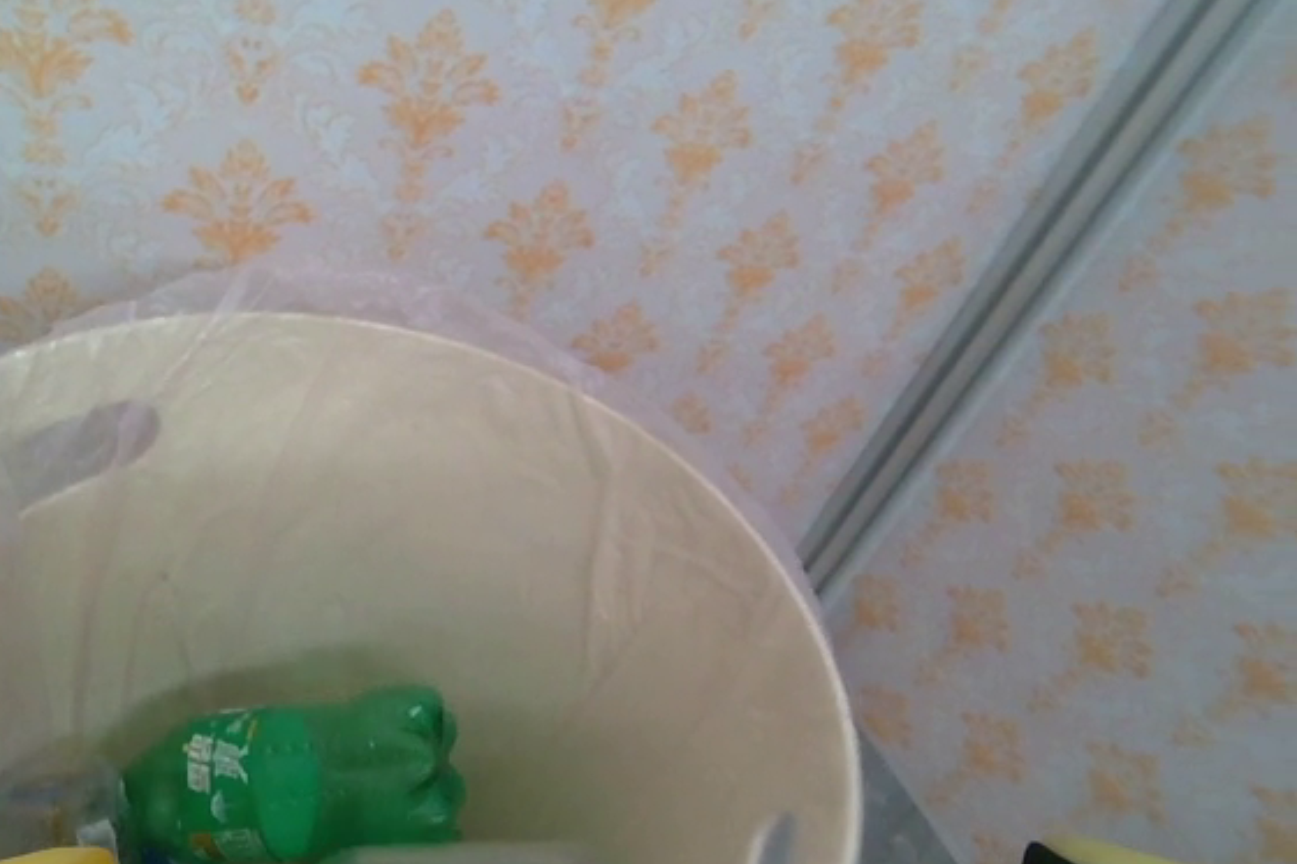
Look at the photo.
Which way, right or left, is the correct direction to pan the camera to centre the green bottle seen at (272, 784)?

Left

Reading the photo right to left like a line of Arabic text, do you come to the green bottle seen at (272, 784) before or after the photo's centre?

After

